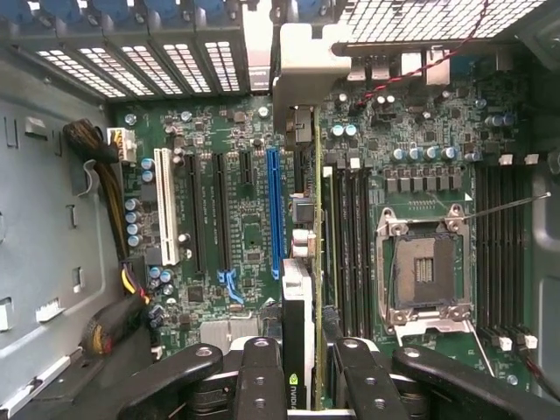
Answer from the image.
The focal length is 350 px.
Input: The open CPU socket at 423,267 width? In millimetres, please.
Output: 77 millimetres
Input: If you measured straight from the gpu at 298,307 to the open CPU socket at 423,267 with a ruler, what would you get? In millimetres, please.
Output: 183 millimetres
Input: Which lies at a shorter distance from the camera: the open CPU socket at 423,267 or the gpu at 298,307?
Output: the gpu
